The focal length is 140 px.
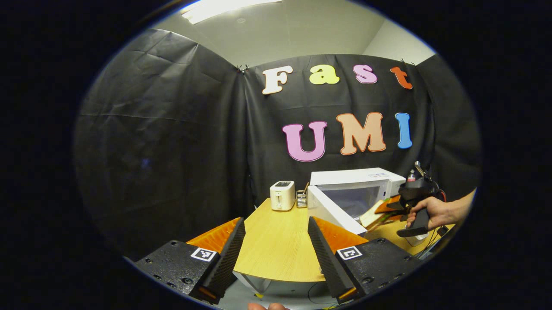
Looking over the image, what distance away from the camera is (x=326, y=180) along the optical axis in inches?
20.31

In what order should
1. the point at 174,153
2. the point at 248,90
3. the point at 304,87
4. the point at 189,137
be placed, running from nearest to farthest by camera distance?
the point at 174,153
the point at 189,137
the point at 304,87
the point at 248,90

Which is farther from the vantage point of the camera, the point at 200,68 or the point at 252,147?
the point at 252,147

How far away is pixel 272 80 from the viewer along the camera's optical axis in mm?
983

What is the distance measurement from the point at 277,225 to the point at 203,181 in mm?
444

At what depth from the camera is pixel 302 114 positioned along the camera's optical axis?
35.36 inches

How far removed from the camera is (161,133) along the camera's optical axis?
1.435ft

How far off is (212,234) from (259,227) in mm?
511

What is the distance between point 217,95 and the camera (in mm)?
771

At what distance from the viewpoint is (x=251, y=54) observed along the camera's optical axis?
1.10 metres

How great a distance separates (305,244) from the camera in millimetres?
391

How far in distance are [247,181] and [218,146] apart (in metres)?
0.37

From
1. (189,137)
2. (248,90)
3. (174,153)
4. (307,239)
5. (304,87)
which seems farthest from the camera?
(248,90)

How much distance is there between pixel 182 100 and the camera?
52.8 cm

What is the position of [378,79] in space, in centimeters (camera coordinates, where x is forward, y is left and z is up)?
(68.7, -81.1, 69.4)

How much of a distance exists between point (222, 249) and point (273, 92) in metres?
1.12

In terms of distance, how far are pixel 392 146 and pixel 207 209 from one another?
124.7cm

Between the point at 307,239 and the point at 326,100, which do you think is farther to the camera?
the point at 326,100

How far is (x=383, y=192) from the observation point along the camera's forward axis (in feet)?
1.33

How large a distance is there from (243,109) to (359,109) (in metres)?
0.86

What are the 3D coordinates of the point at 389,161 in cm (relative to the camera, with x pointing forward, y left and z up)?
(72.8, -80.1, -3.5)

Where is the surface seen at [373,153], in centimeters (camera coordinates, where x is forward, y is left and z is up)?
(76.1, -65.8, 2.6)

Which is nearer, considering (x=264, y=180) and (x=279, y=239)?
(x=279, y=239)
